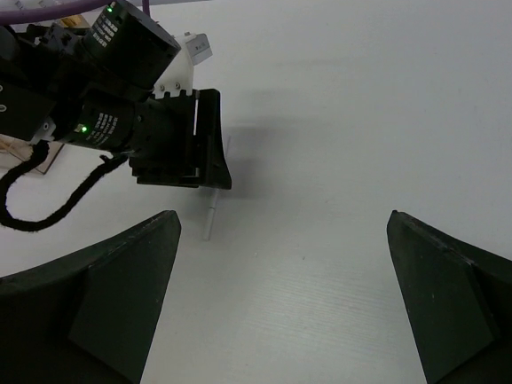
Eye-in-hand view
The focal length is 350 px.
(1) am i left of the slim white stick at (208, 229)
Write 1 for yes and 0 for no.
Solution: 0
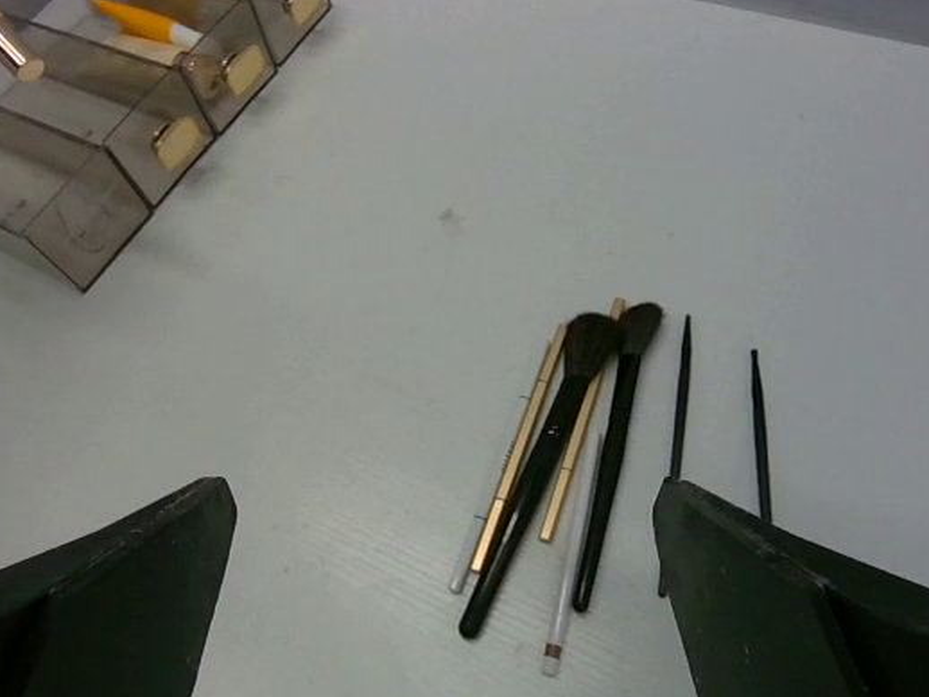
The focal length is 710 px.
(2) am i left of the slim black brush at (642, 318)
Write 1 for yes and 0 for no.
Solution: 1
